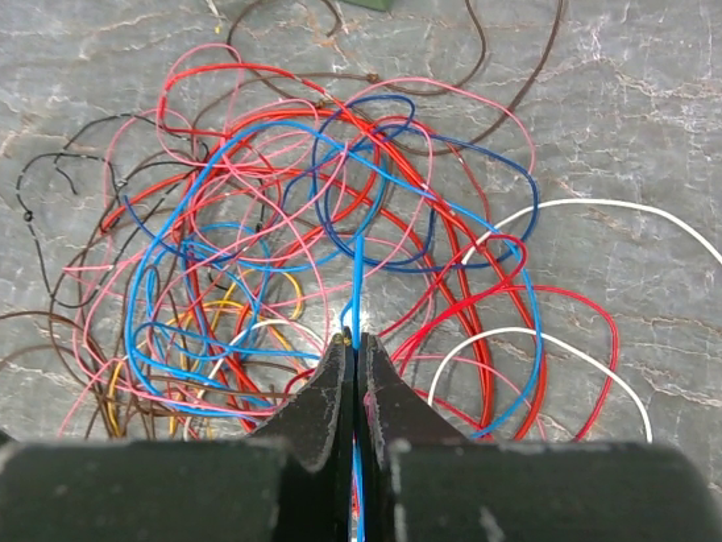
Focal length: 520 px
From the viewpoint, the point at (x=29, y=73) is farther than the point at (x=644, y=63) by approximately 11.1 centimeters.
By my estimate, the point at (x=77, y=309) is 31.6 centimeters from the camera.
Given the point at (x=83, y=52) and the point at (x=634, y=294), the farther one from the lens is the point at (x=83, y=52).
The nearer to the camera, of the point at (x=59, y=509) and the point at (x=81, y=148), is the point at (x=59, y=509).
The actual distance between the point at (x=77, y=309) and the point at (x=29, y=73) is close to 19.0 centimeters.
A string stretched from the point at (x=83, y=52) to the point at (x=644, y=63) would measure 36.2 centimeters.
